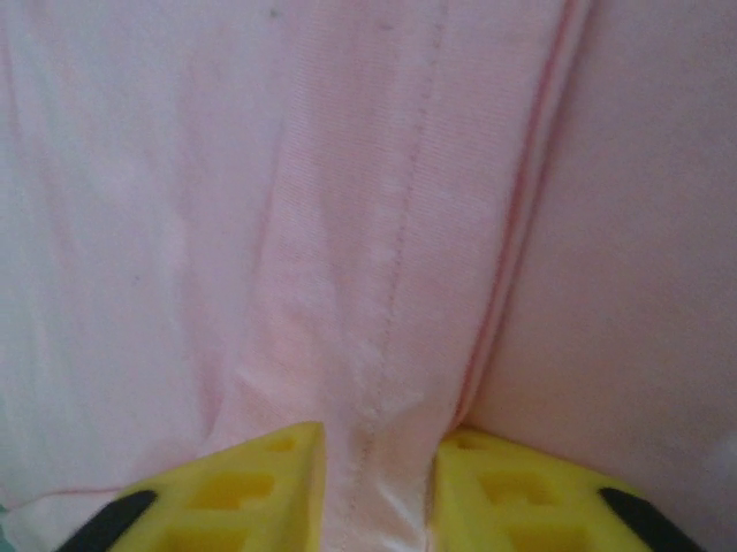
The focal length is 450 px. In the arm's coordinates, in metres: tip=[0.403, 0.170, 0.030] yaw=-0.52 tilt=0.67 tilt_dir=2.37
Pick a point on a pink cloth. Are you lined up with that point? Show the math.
Pink cloth: at (272, 204)
Where the gripper would land if lowered vertically: (375, 441)
Offset right in the picture: about -0.030 m
Offset up in the picture: about 0.046 m
Picture right, in the arm's axes = (cos(yaw), sin(yaw)) = (cos(-0.52), sin(-0.52)) = (0.868, -0.497)
Picture up, in the arm's axes = (-sin(yaw), cos(yaw)) = (0.497, 0.868)
Move = offset right * picture right + offset up * picture up = -0.030 * (0.868, -0.497) + 0.046 * (0.497, 0.868) = (-0.003, 0.055) m
Goal = tip + move = (0.403, 0.170) + (-0.003, 0.055) = (0.400, 0.225) m
Distance to move = sqrt((-0.003)^2 + 0.055^2) = 0.055 m
Lined up (within 0.02 m)? 0.055 >= 0.02, so no
